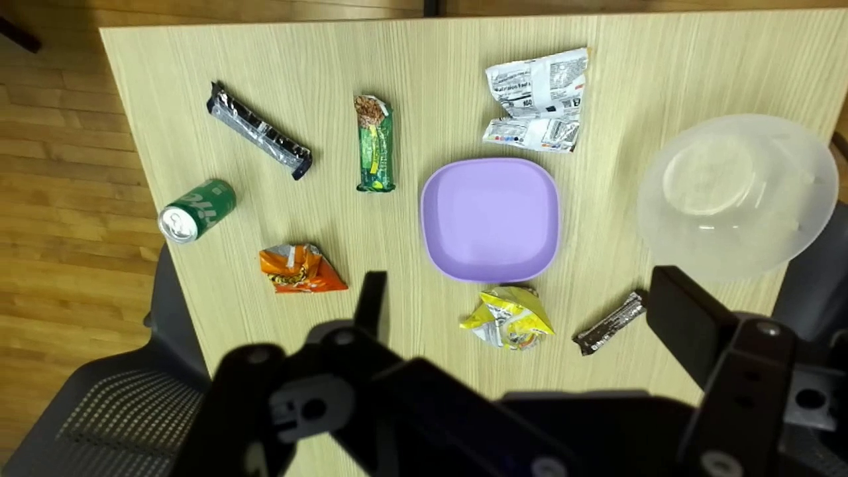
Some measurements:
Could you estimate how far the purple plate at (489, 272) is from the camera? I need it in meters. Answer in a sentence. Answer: Measured from the camera, the purple plate at (489, 272) is 0.701 m away.
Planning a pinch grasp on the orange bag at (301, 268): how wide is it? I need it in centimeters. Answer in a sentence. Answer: The orange bag at (301, 268) measures 10.2 cm across.
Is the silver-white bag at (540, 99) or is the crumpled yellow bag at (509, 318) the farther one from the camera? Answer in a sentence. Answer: For the silver-white bag at (540, 99) versus the crumpled yellow bag at (509, 318), the deeper object is the crumpled yellow bag.
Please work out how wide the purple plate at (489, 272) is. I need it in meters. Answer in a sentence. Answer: For the purple plate at (489, 272), the width is 0.188 m.
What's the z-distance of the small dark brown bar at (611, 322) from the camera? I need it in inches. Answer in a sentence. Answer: The distance between the lens and the small dark brown bar at (611, 322) is 27.8 in.
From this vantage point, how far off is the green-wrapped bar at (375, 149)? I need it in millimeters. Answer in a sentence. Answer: The distance between the lens and the green-wrapped bar at (375, 149) is 629 mm.
